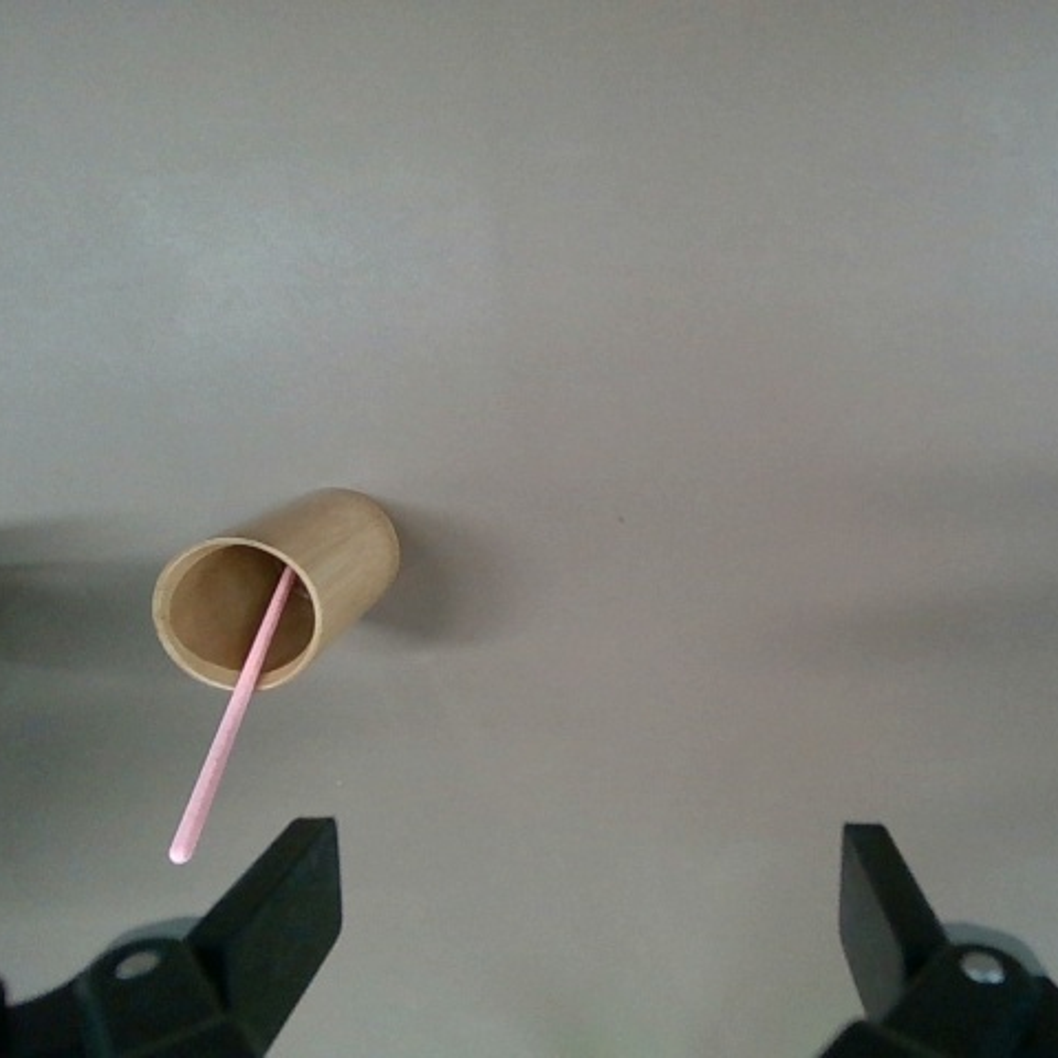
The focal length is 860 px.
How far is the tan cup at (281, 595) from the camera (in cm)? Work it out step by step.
True size: about 13.9 cm
Edge pixels: (164, 647), (397, 544)
Size in pixels = sqrt((397 - 164)^2 + (647 - 544)^2) = 255 px
Depth = focal length * true size / size in pixels = 860 * 13.9 / 255 = 46.9 cm
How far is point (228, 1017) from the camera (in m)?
0.10
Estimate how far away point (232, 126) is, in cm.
47.3
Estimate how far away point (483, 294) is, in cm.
49.3
